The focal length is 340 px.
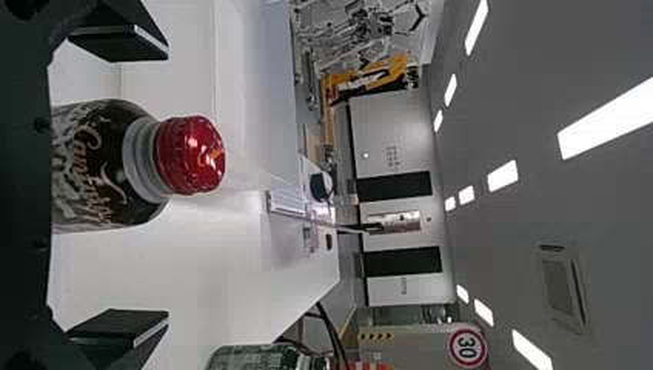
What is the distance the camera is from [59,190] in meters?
0.13

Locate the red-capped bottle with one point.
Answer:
(116, 164)

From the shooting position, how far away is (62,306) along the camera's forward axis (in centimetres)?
21.7
